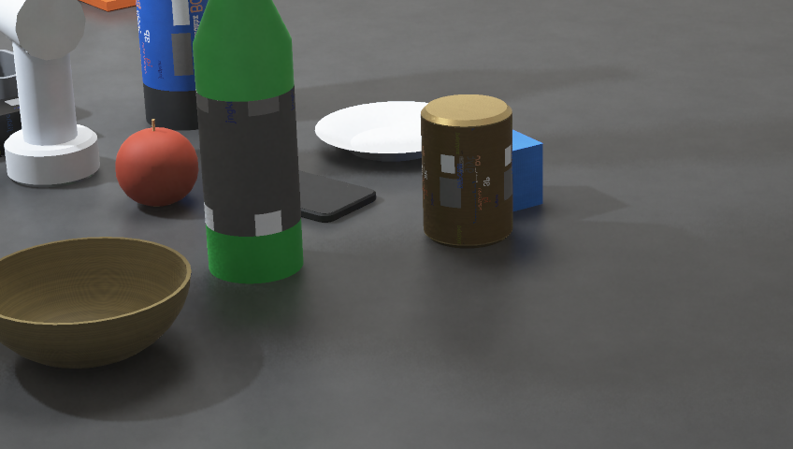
- between the can at (467,170) and the plate at (376,130) which is further from camera
- The plate
- Depth reading at the point at (626,82)? Roughly is fine.
- 190 cm
- Using depth, how far is the plate at (376,130) from the bowl at (90,295)? Roughly is fine.
- 45 cm
- How much distance separates the camera from the bowl at (90,295)? Roughly is fine.
- 140 cm
- If you stretched a string from the can at (467,170) straight to the point at (226,242), how long would it be? Roughly is fine.
- 20 cm
